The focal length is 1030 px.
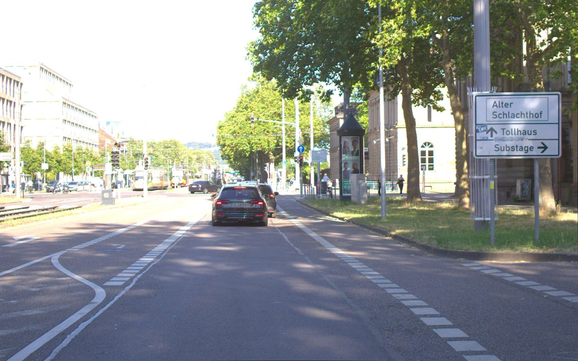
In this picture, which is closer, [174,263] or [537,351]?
[537,351]

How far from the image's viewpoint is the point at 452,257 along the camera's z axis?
19708 millimetres

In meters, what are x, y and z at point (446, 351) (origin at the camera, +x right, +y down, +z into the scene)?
(1.31, 1.42, 8.46)

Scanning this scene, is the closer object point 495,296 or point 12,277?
point 495,296

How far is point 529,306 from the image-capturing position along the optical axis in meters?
11.2

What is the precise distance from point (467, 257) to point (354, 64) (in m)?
29.6

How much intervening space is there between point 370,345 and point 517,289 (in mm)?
4944

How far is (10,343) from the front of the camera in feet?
29.3

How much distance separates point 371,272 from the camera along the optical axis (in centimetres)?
1610

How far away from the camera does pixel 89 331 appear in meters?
9.38

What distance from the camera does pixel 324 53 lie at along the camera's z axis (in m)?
44.1

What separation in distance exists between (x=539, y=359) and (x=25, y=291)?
7.15m

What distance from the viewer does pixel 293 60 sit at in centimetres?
4881

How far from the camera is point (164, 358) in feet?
26.9

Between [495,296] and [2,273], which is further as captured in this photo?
[2,273]

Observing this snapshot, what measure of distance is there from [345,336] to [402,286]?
179 inches

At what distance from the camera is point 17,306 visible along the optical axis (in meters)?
11.4

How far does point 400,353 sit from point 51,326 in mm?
3557

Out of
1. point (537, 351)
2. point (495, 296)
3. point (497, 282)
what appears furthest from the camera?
point (497, 282)

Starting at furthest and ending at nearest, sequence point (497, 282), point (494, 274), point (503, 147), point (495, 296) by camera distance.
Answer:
point (503, 147)
point (494, 274)
point (497, 282)
point (495, 296)

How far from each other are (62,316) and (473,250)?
10277 millimetres

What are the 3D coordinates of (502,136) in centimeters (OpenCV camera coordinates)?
(403, -74, 1928)

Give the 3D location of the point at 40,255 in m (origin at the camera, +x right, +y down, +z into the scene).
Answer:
(-4.75, 1.50, 19.86)
